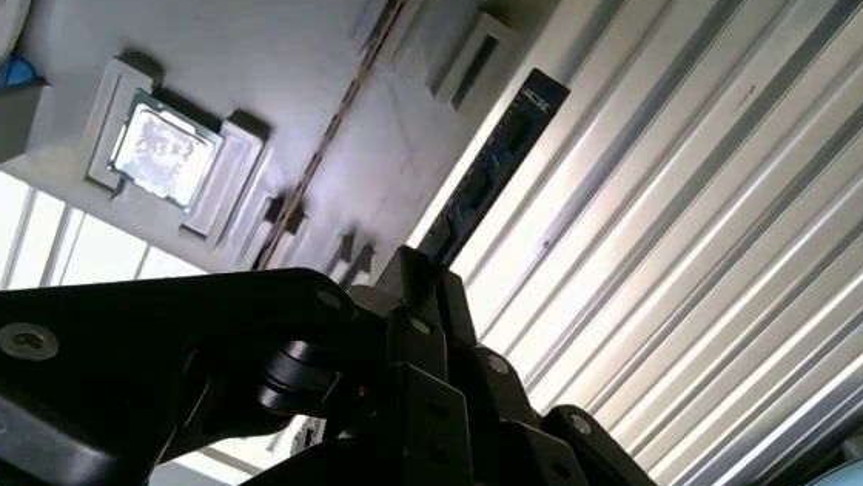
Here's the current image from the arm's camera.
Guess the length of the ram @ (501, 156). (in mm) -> 50 mm
